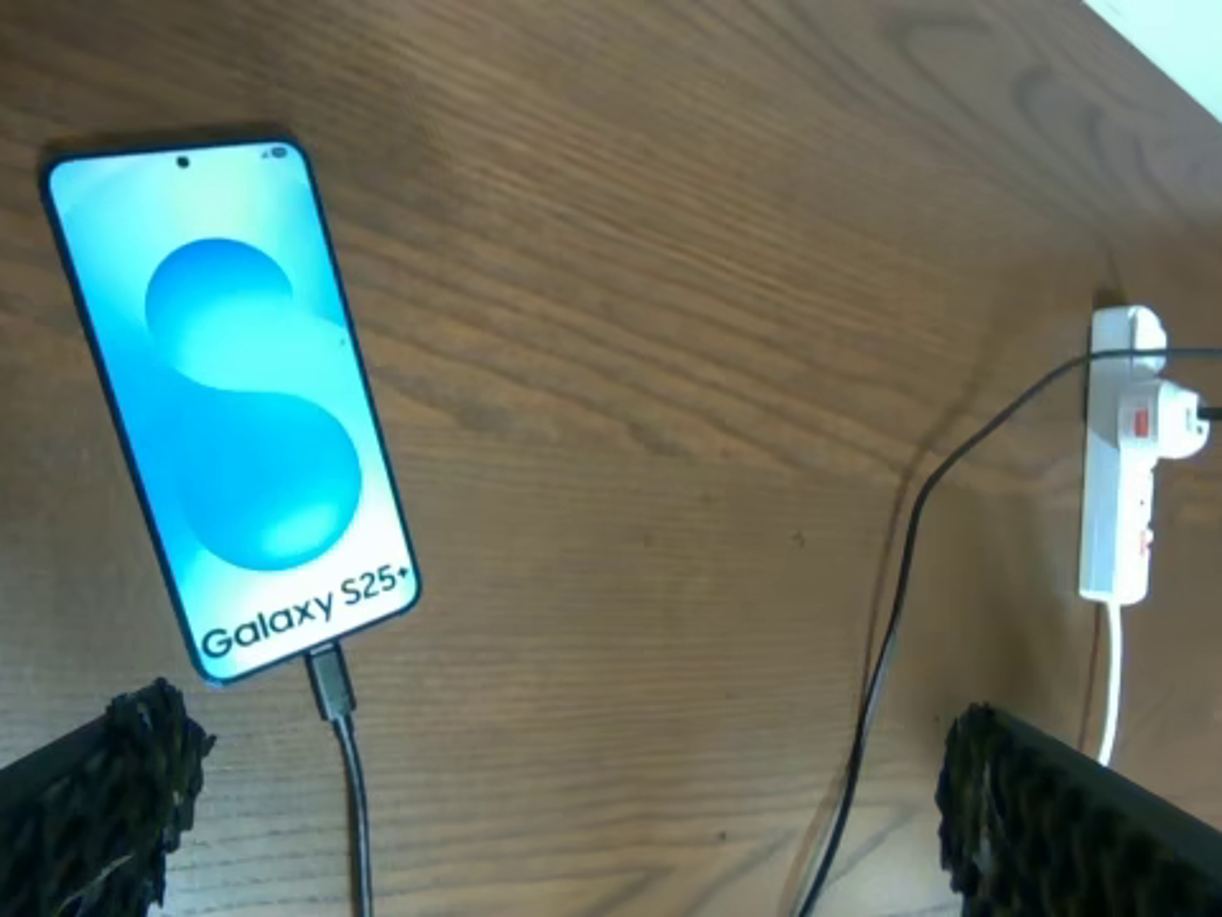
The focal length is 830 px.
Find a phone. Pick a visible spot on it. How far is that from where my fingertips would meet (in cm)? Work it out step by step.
Where the fingertips would meet: at (561, 752), depth ≈ 9.5 cm
Phone: at (192, 238), depth ≈ 23.8 cm
Forward = object depth - fingertip depth = 23.8 - 9.5 = 14.3 cm
Right of the fingertips ≈ -10.8 cm
Down from the fingertips ≈ -9.8 cm
Straight-line distance = √(forward² + right² + down²) = √(14.3² + (-10.8)² + (-9.8)²) = 20.4 cm
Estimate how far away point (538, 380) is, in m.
0.319
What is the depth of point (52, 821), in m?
0.077
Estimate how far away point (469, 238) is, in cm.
30.1
